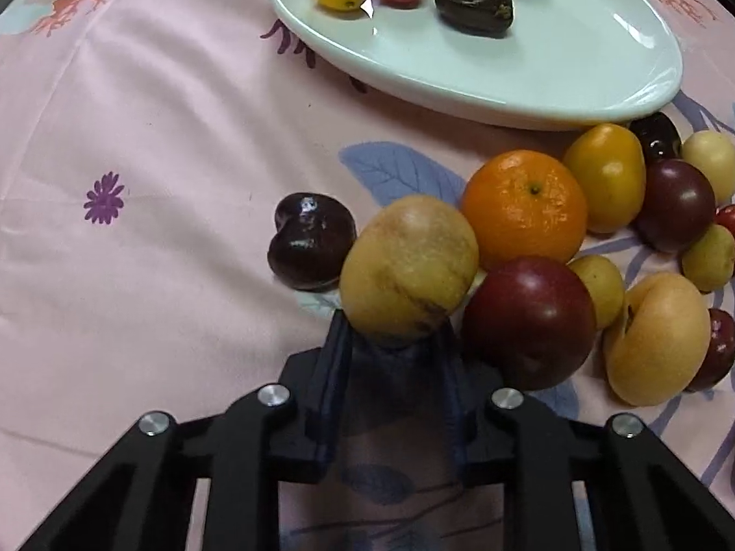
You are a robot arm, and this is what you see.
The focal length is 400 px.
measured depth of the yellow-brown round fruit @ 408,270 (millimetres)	93
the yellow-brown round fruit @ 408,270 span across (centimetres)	3.2
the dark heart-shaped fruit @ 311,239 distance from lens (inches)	4.7
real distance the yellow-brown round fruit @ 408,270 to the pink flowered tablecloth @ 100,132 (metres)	0.181
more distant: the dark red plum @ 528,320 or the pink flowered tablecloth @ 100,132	pink flowered tablecloth
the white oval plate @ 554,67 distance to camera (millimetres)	199
